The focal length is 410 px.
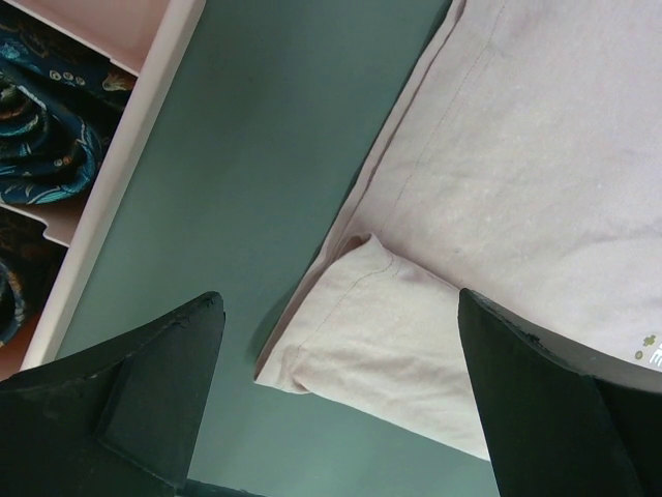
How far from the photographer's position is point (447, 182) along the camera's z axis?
23.2 cm

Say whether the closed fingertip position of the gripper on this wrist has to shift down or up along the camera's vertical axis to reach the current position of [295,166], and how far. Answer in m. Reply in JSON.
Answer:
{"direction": "up", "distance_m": 0.063}

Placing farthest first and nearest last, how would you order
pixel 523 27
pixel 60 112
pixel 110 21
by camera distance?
1. pixel 523 27
2. pixel 110 21
3. pixel 60 112

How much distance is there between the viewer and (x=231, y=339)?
242mm

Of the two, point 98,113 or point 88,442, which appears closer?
point 88,442

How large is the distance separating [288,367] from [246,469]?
97 millimetres

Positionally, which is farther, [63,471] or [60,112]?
[60,112]

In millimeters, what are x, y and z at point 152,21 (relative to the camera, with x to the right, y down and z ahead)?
(-81, -100, 175)

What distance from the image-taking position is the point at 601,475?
0.226 feet

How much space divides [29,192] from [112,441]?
9.5cm

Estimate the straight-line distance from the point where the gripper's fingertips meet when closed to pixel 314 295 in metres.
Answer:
0.087

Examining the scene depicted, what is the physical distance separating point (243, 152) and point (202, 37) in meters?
0.055

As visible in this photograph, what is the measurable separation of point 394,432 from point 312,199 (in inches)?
7.34

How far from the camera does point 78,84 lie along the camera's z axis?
4.87 inches

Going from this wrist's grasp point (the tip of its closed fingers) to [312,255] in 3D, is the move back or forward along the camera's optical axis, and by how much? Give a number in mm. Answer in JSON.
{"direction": "forward", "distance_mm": 84}

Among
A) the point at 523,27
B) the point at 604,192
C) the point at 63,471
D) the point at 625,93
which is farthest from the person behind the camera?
the point at 604,192

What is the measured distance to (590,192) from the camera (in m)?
0.253

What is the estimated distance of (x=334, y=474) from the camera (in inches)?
11.75

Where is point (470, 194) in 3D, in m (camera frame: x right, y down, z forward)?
(0.079, -0.032, 0.237)

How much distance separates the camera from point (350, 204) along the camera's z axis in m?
0.227

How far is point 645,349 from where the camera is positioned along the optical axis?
317 mm

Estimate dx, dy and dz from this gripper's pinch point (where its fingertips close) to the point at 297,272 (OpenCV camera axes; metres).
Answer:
(-0.024, -0.005, 0.086)

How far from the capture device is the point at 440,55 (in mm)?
208

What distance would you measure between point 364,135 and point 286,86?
47 mm

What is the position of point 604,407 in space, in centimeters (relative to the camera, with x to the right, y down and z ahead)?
(4.4, 2.6, 6.5)

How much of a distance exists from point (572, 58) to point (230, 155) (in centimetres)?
19.5

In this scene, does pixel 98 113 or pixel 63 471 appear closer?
pixel 63 471
